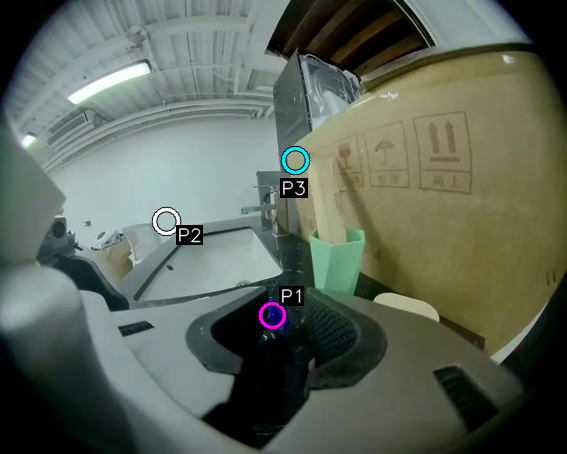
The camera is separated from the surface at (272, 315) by 11 cm.
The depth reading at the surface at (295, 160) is 32 cm.
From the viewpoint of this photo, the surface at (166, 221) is 188 cm away.
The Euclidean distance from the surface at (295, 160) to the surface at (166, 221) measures 262 cm.
